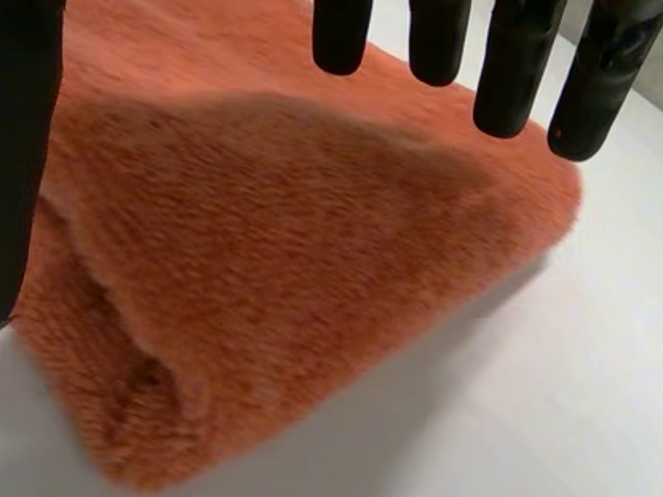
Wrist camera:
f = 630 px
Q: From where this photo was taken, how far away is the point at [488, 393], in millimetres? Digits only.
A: 188
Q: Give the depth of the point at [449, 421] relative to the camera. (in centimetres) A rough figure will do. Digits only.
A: 17
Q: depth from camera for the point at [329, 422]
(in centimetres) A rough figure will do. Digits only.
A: 15
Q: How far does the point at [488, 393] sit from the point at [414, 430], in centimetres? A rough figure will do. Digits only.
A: 3
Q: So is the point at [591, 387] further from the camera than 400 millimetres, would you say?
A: no
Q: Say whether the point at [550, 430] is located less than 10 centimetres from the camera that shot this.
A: no
